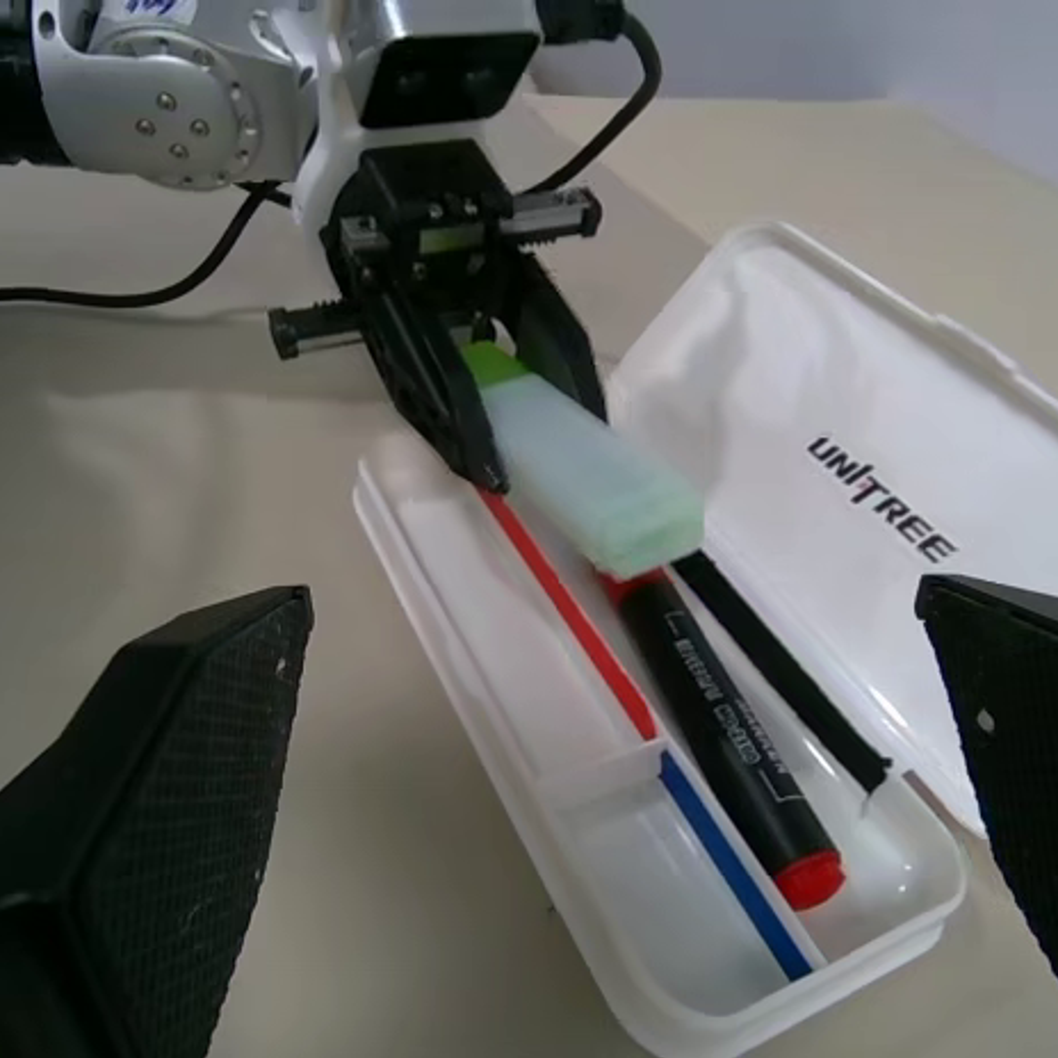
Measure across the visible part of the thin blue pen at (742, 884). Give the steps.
Real size ≈ 5.9 cm
Opposite edges: (661, 759), (802, 977)
Size in pixels = √((802 − 661)² + (977 − 759)²) = 260 px
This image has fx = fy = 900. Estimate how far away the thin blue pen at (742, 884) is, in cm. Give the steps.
Depth = focal length × real size ÷ size in pixels = 900 × 5.9 ÷ 260 = 20.4 cm
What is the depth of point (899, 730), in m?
0.243
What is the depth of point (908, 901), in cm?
21.3
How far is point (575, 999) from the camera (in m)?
0.189
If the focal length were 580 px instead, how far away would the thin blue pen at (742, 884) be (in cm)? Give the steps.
Depth = focal length × real size ÷ size in pixels = 580 × 5.9 ÷ 260 = 13.2 cm
